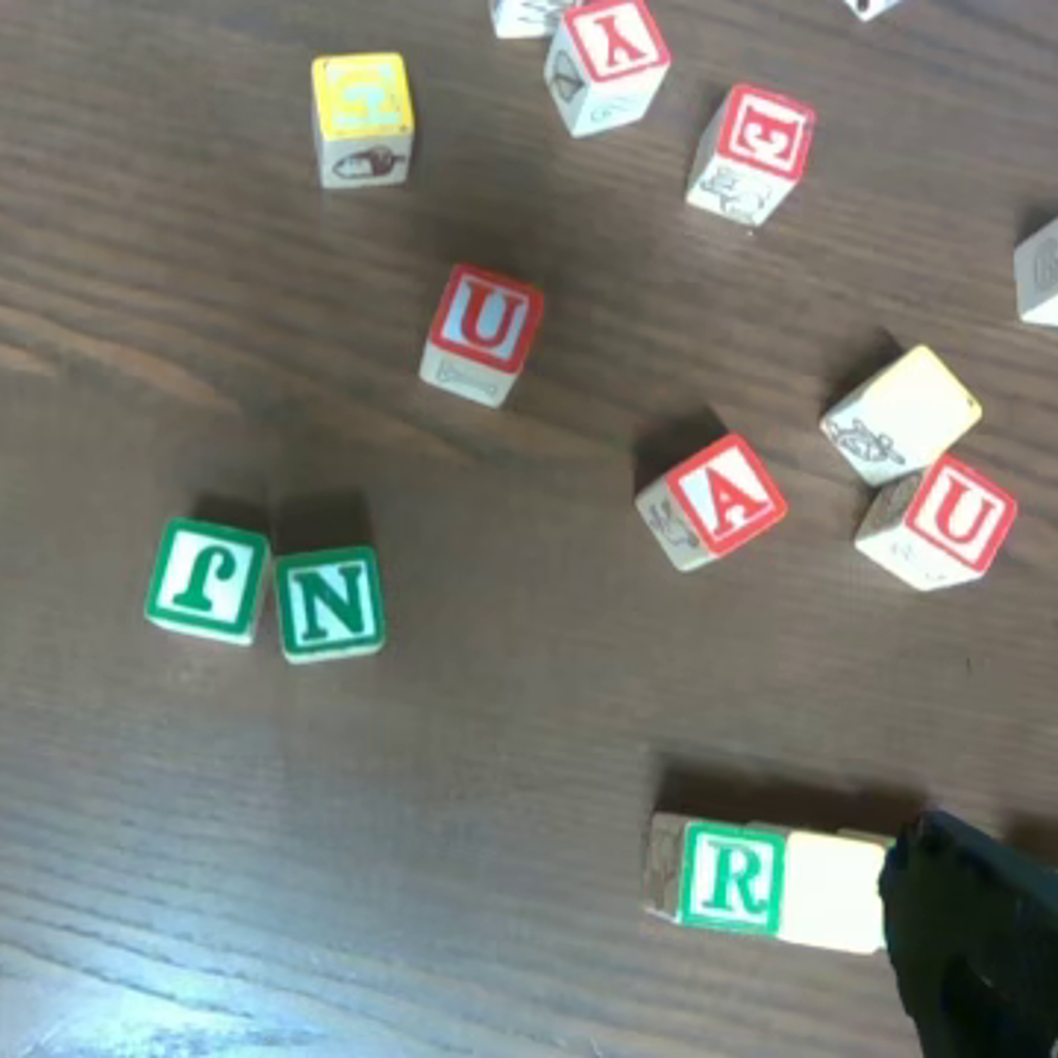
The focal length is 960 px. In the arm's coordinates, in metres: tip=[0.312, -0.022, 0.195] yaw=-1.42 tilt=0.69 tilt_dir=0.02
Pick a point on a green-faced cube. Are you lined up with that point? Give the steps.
Green-faced cube: pixel (210, 568)
Going straight down, the gripper lands at: (329, 791)
Offset right in the image: about -0.037 m
Offset up in the image: about 0.062 m
Image right, in the arm's axes = (cos(yaw), sin(yaw)) = (cos(-1.42), sin(-1.42)) = (0.150, -0.989)
Image up, in the arm's axes = (-sin(yaw), cos(yaw)) = (0.989, 0.150)
Move = offset right * image right + offset up * image up = -0.037 * (0.150, -0.989) + 0.062 * (0.989, 0.150) = (0.056, 0.046) m
Target = tip + move = (0.312, -0.022) + (0.056, 0.046) = (0.368, 0.024) m
Distance to move = sqrt(0.056^2 + 0.046^2) = 0.072 m
Lined up (within 0.02 m)? 0.072 >= 0.02, so no
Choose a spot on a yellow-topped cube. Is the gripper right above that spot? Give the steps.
Yellow-topped cube: pixel (360, 104)
Going straight down, the gripper lands at: (329, 791)
Offset right in the image: about 0.002 m
Offset up in the image: about 0.214 m
Image right, in the arm's axes = (cos(yaw), sin(yaw)) = (cos(-1.42), sin(-1.42)) = (0.150, -0.989)
Image up, in the arm's axes = (-sin(yaw), cos(yaw)) = (0.989, 0.150)
Move = offset right * image right + offset up * image up = 0.002 * (0.150, -0.989) + 0.214 * (0.989, 0.150) = (0.212, 0.030) m
Target = tip + move = (0.312, -0.022) + (0.212, 0.030) = (0.524, 0.008) m
Distance to move = sqrt(0.212^2 + 0.030^2) = 0.214 m
Lined up (within 0.02 m)? 0.214 >= 0.02, so no
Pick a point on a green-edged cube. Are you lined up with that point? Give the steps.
Green-edged cube: pixel (712, 862)
Going straight down, the gripper lands at: (329, 791)
Offset right in the image: about 0.106 m
Offset up in the image: about -0.018 m
Image right, in the arm's axes = (cos(yaw), sin(yaw)) = (cos(-1.42), sin(-1.42)) = (0.150, -0.989)
Image up, in the arm's axes = (-sin(yaw), cos(yaw)) = (0.989, 0.150)
Move = offset right * image right + offset up * image up = 0.106 * (0.150, -0.989) + (-0.018) * (0.989, 0.150) = (-0.002, -0.108) m
Target = tip + move = (0.312, -0.022) + (-0.002, -0.108) = (0.310, -0.130) m
Distance to move = sqrt((-0.002)^2 + (-0.108)^2) = 0.108 m
Lined up (within 0.02 m)? 0.108 >= 0.02, so no
